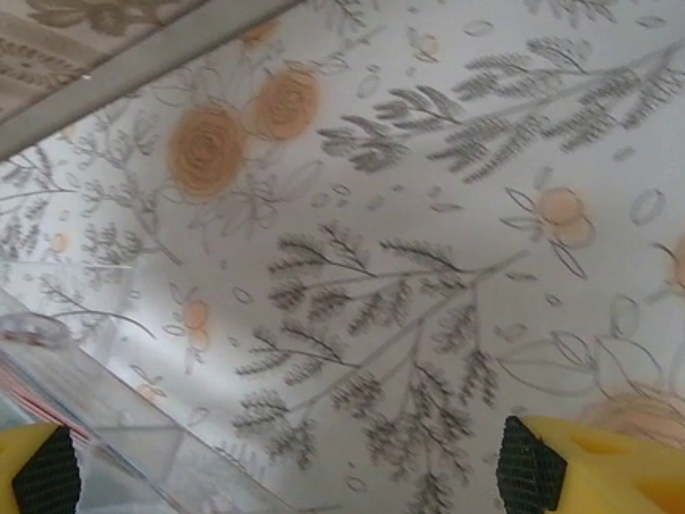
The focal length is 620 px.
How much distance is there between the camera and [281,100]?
228 mm

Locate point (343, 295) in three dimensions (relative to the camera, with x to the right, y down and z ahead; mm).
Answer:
(0, 13, 213)

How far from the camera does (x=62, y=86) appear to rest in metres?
0.313

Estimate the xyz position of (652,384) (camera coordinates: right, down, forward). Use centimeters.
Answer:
(7.9, 3.3, 17.0)

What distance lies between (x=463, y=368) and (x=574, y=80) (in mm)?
90

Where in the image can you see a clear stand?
[149,451]

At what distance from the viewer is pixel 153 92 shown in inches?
10.23

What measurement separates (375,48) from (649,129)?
0.292ft

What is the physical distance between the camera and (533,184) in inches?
7.29

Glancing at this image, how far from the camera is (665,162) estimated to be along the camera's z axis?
0.170m

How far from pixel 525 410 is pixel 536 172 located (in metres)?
0.068

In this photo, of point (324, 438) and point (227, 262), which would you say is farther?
point (227, 262)

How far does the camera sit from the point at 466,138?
0.640 ft

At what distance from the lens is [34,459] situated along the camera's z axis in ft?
0.256

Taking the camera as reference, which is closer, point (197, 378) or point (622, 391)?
point (622, 391)

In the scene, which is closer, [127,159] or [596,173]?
[596,173]

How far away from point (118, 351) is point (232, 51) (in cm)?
13.6

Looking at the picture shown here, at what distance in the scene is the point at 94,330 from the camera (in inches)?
10.62
